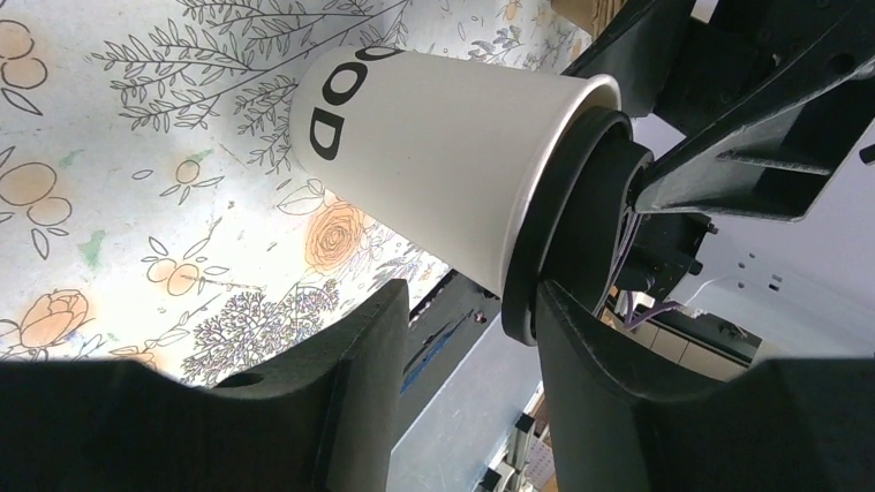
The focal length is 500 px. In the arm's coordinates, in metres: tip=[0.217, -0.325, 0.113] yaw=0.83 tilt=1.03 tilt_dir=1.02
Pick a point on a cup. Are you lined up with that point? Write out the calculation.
Cup: pixel (425, 131)
Where the gripper would land, going straight down: (247, 177)
Offset right in the picture ≈ 0.025 m
Offset up in the picture ≈ 0.029 m
Picture right, in the arm's axes = (cos(yaw), sin(yaw)) = (cos(0.83), sin(0.83)) = (0.675, 0.738)
Picture up, in the arm's axes = (-sin(yaw), cos(yaw)) = (-0.738, 0.675)
Move = offset right × picture right + offset up × picture up = 0.025 × (0.675, 0.738) + 0.029 × (-0.738, 0.675) = (-0.005, 0.038) m
Target = tip + move = (0.217, -0.325) + (-0.005, 0.038) = (0.212, -0.287) m
Distance to move = √((-0.005)² + 0.038²) = 0.038 m
Lined up (within 0.02 m)? 0.038 ≥ 0.02, so no
